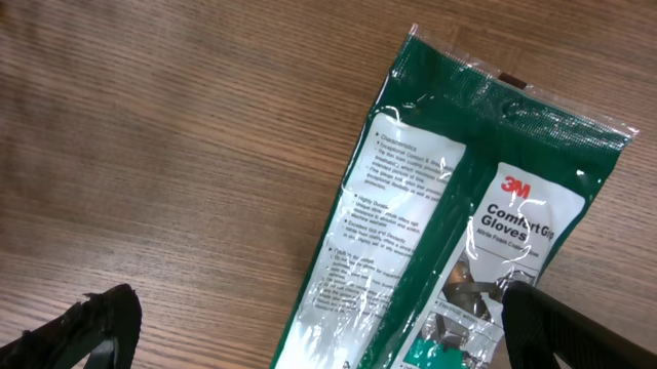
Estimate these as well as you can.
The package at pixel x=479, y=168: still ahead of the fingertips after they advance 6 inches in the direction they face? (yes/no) No.
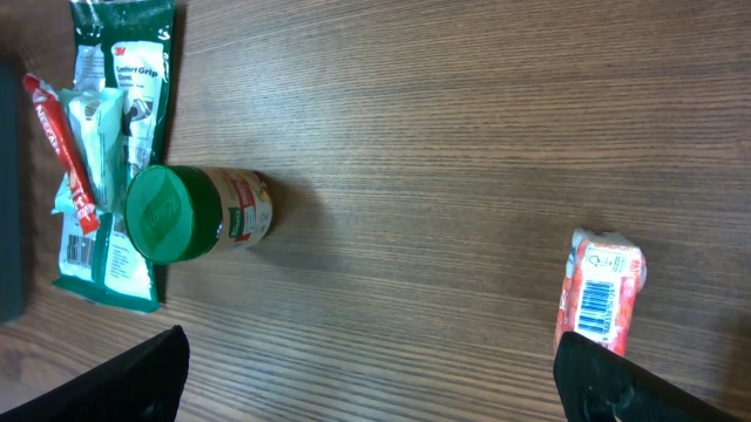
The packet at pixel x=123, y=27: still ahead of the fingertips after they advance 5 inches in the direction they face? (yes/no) Yes.
